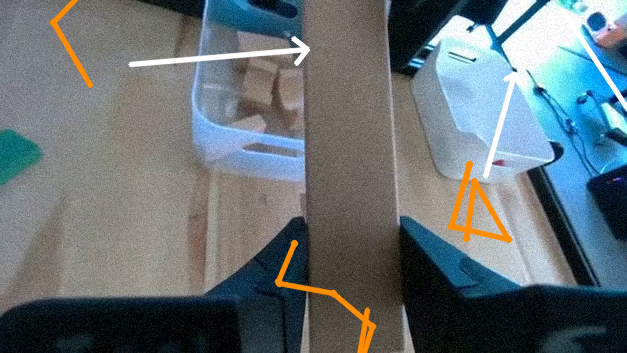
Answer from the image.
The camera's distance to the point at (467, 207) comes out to 42 cm.
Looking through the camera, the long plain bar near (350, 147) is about 10 cm away.
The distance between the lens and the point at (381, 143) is 10 cm.
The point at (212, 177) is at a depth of 29 cm.
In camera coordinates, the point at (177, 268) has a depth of 25 cm.
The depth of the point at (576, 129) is 276 cm.
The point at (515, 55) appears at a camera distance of 299 cm.
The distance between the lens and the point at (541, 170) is 51 cm.
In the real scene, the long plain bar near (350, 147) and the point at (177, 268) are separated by 21 cm, point to point.
